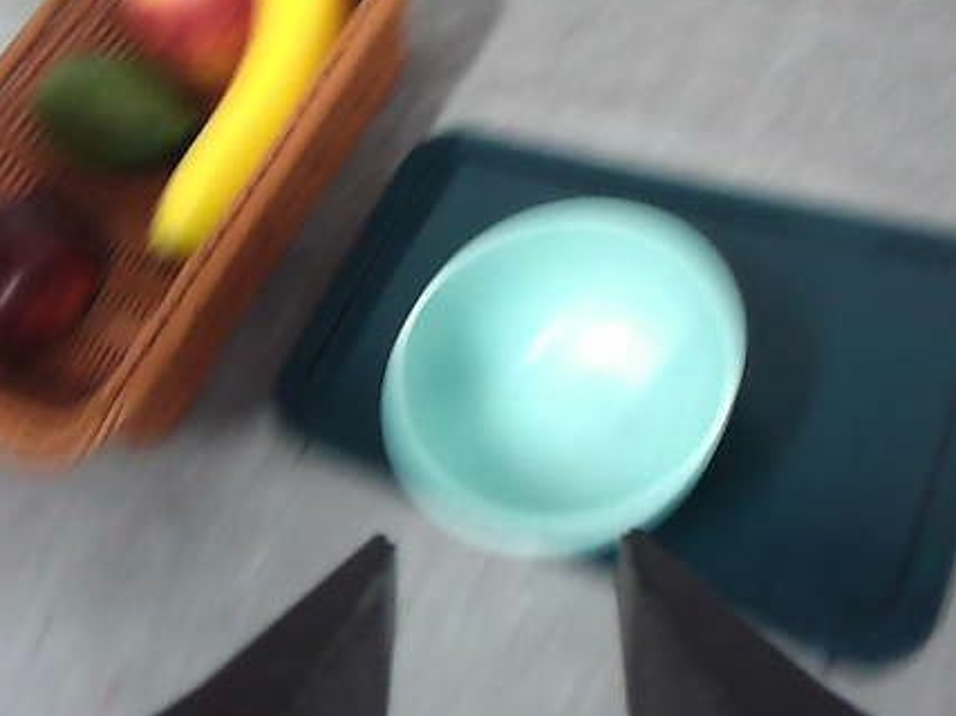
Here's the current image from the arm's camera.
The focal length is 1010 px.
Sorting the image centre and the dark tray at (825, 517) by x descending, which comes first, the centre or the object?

the object

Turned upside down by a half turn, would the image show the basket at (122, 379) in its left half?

no

